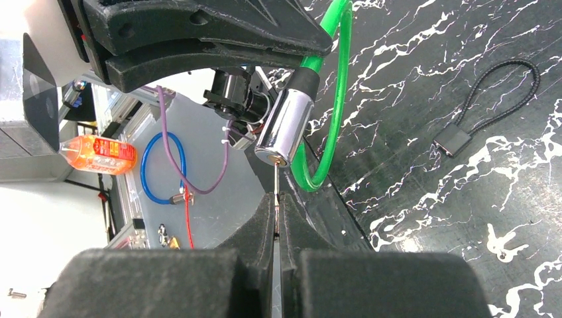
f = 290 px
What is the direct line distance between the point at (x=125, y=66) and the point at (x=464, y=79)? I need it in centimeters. ~40.8 centimeters
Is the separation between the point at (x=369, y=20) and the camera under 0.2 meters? no
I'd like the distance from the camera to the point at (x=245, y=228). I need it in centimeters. ~9.6 centimeters
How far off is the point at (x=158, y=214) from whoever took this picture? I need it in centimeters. ~72.9 centimeters
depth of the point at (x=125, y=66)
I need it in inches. ~5.6 inches
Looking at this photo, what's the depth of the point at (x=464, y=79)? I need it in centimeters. ~38.3 centimeters
